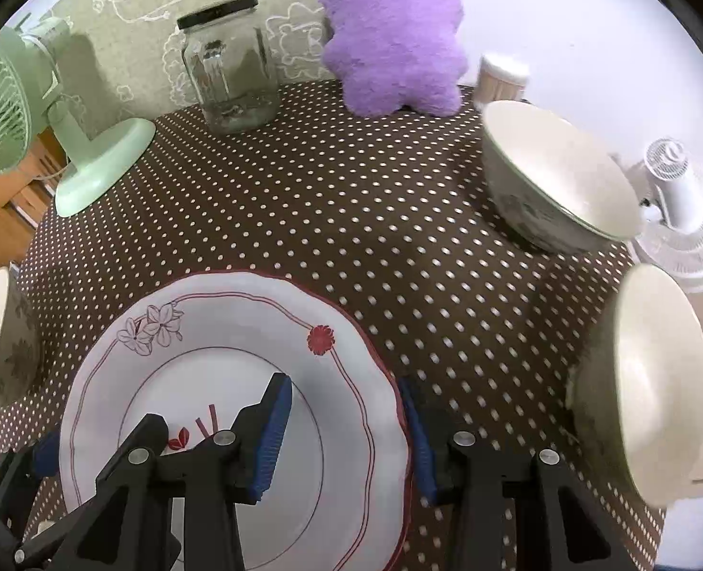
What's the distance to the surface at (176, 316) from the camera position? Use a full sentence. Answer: The distance from the camera to the surface at (176, 316) is 134 mm.
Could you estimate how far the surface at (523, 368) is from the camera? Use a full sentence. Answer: From the viewpoint of this photo, the surface at (523, 368) is 144 mm away.
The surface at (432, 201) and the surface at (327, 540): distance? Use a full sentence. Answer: The actual distance between the surface at (432, 201) and the surface at (327, 540) is close to 207 mm.
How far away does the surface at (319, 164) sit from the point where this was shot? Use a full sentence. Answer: By my estimate, the surface at (319, 164) is 219 mm from the camera.
